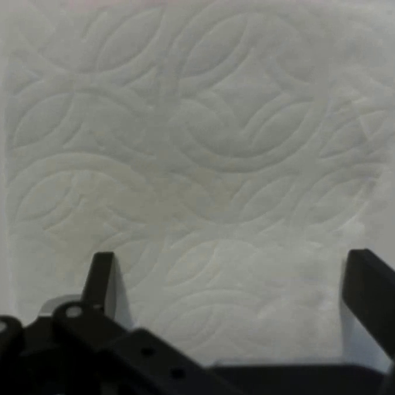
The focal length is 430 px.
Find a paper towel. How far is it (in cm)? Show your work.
Position in the image: (202, 147)
Endpoints: (6, 181), (380, 181)
Size in pixels = 380 − 6 = 374 px
Real size ≈ 13.9 cm
Depth = focal length × real size / size in pixels = 430 × 13.9 / 374 = 16.0 cm
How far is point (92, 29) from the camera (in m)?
0.139
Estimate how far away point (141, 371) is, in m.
0.085
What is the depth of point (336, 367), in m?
0.094
